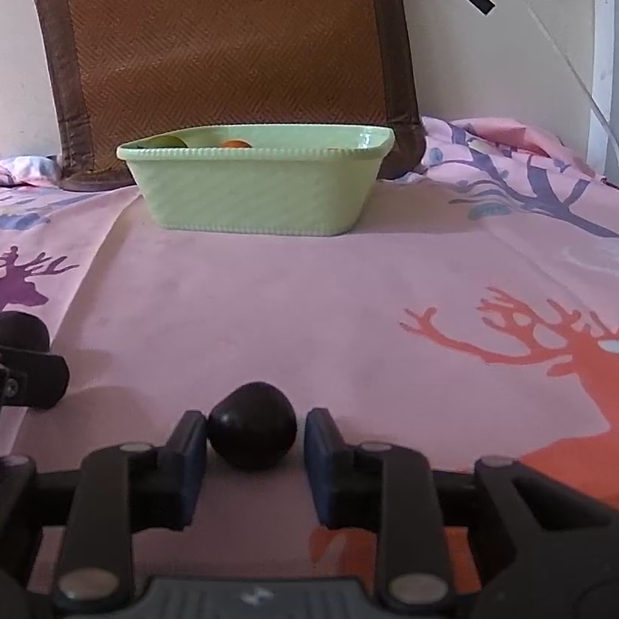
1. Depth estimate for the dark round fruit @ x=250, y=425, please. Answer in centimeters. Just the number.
13.8
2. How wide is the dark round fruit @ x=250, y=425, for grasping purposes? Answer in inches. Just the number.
0.9
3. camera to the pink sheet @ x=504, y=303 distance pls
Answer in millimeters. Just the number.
236
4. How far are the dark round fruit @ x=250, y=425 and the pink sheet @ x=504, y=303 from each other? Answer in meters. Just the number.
0.154
